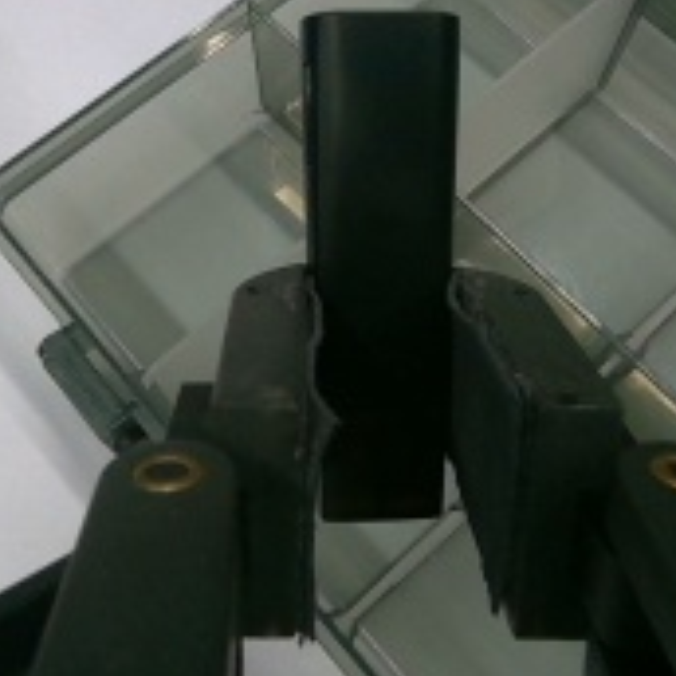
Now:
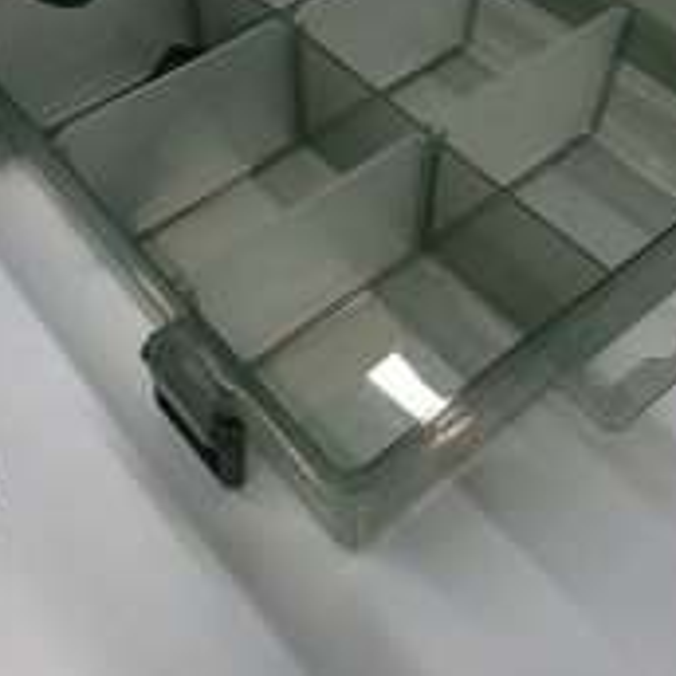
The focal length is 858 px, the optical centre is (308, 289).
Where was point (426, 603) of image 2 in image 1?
out of view
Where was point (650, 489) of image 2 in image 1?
out of view
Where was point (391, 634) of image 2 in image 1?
out of view
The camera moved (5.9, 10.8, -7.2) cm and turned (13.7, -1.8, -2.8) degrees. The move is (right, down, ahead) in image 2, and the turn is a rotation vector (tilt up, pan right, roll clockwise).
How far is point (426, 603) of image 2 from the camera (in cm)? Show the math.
Match in image 1: out of view, so can't triangulate
Depth by eye ≈ 16.4 cm
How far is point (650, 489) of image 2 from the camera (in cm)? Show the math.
Match in image 1: out of view, so can't triangulate
Depth by eye ≈ 17.5 cm
